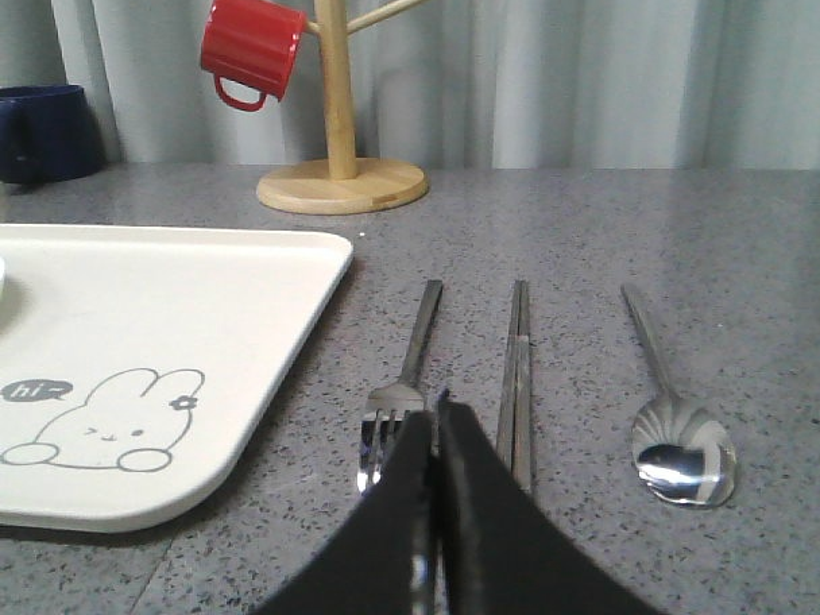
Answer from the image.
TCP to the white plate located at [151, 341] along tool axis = 20.9 cm
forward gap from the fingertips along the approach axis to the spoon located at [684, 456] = 11.0 cm
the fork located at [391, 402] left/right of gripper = Left
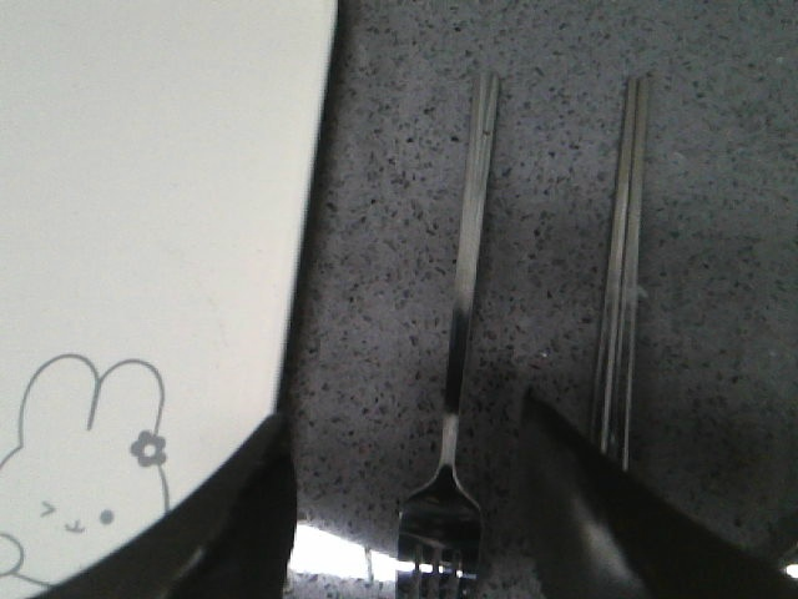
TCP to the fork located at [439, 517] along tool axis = 4.4 cm
